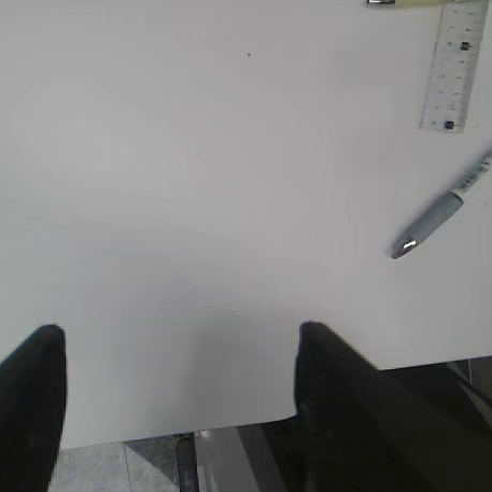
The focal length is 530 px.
Shift needed to aim at the ruler at <457, 62>, excluding any forward motion, in millimetres? Reply in plain English.
Answer: 182mm to the right and 45mm up should do it.
can u tell if the blue pen at <457, 202> is left or right of gripper
Reply in plain English.
Answer: I'm going with right.
Find the depth of the ruler at <457, 62>. (in millimetres) Reply in plain English.
Answer: Its depth is about 349mm.
